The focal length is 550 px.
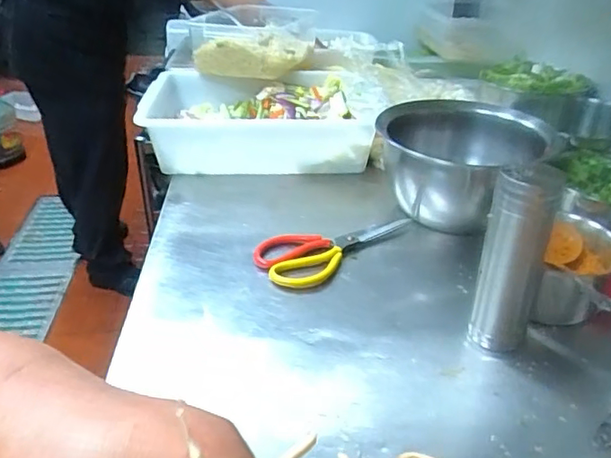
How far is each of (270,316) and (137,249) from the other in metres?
1.558

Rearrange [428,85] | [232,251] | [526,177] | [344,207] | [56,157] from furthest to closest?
[56,157] > [428,85] > [344,207] > [232,251] > [526,177]

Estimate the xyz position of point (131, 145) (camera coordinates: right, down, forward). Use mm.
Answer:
(-595, -284, 1892)

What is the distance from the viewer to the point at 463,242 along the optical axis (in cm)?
84.5

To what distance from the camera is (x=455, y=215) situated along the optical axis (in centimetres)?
82.2

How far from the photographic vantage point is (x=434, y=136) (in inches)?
36.70

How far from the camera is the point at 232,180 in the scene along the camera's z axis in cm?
99.4

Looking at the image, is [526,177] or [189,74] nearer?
[526,177]

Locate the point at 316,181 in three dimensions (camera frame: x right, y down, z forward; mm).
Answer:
(20, -85, 999)

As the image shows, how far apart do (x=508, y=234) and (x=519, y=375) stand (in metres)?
0.162

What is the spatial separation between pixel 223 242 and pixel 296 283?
151 mm

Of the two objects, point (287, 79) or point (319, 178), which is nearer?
point (319, 178)

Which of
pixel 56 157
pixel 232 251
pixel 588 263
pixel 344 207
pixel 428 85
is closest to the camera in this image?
pixel 588 263

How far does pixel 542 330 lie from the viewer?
0.658 m

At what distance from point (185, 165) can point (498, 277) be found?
0.605m

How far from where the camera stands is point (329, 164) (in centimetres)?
100.3

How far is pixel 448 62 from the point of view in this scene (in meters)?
1.410

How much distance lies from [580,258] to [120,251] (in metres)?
1.767

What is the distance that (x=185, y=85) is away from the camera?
1.190 metres

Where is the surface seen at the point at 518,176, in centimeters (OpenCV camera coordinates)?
(20.9, -5.2, 54.5)

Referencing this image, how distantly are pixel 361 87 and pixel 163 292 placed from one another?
0.511m

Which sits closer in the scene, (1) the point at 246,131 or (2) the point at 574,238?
(2) the point at 574,238

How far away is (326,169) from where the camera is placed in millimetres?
1006
